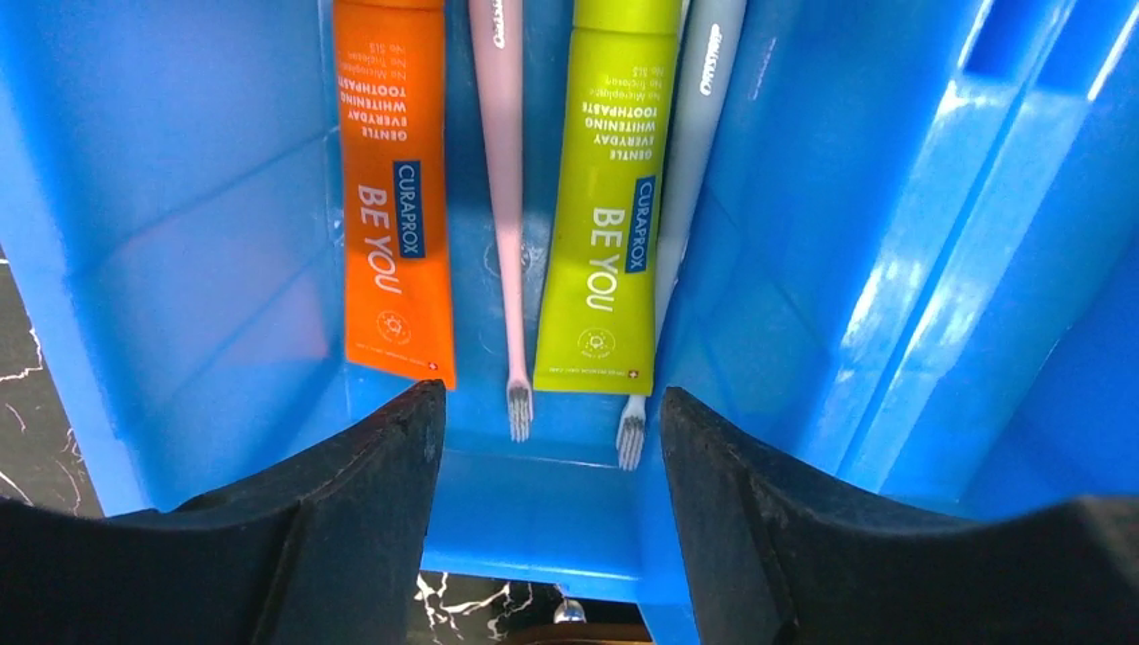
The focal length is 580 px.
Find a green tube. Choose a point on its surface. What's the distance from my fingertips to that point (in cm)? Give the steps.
Where the fingertips would meet: at (549, 397), depth ≈ 14.9 cm
Green tube: at (595, 328), depth ≈ 20.5 cm
Forward = object depth - fingertip depth = 20.5 - 14.9 = 5.6 cm
Right of the fingertips ≈ 1.5 cm
Down from the fingertips ≈ -1.8 cm
Straight-line distance = sqrt(forward^2 + right^2 + down^2) = sqrt(5.6^2 + 1.5^2 + (-1.8)^2) = 6.1 cm
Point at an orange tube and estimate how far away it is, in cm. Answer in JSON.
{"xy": [390, 32], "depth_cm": 14.8}
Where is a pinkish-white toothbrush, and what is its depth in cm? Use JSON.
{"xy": [492, 27], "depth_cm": 16.5}
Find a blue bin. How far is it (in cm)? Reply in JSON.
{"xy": [903, 332], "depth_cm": 9.8}
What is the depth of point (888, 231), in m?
0.089
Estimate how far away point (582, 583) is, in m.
0.217
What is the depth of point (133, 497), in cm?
12.2
